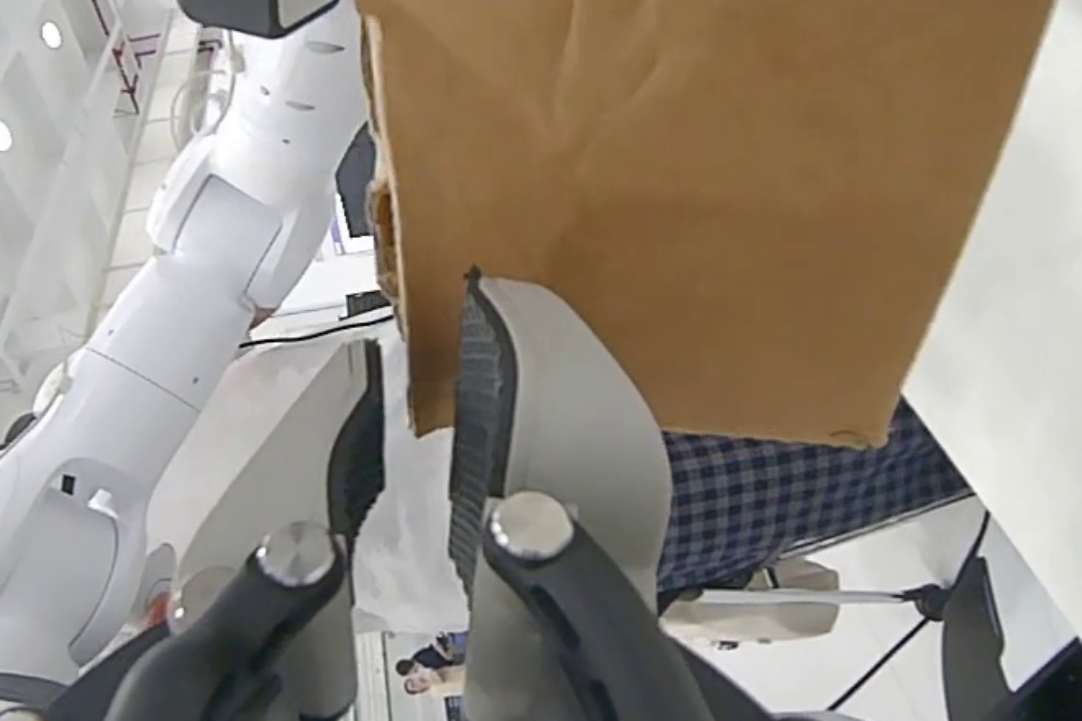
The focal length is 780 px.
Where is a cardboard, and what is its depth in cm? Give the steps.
Position in the image: (723, 107)
Edge pixels: (379, 145), (998, 151)
Apparent size = √((998 - 379)² + (151 - 145)²) = 619 px
Actual size ≈ 8.9 cm
Depth = focal length · actual size / apparent size = 780 · 8.9 / 619 = 11.2 cm
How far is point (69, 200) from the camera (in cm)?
602.3
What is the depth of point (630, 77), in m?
0.107
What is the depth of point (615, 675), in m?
0.071
